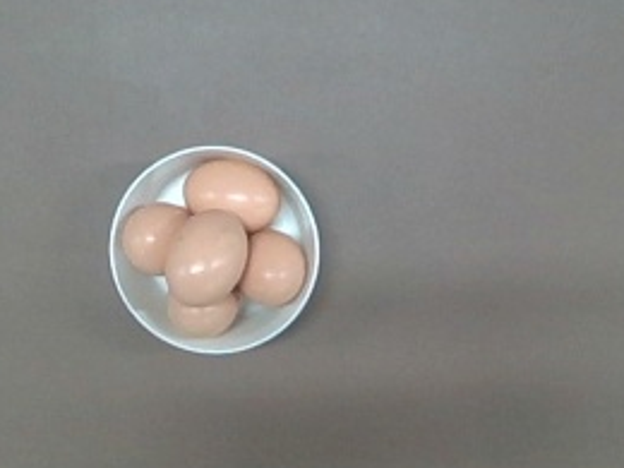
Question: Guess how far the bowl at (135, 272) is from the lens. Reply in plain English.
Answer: 545 millimeters.

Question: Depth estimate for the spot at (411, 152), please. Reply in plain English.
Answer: Roughly 566 millimeters.

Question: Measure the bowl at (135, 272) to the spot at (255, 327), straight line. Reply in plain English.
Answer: ~78 millimeters

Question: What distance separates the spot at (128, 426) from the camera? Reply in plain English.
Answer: The depth is 590 millimeters.

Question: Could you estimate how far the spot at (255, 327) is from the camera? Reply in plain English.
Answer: Approximately 544 millimeters.

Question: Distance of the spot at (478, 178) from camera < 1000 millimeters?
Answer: Yes.

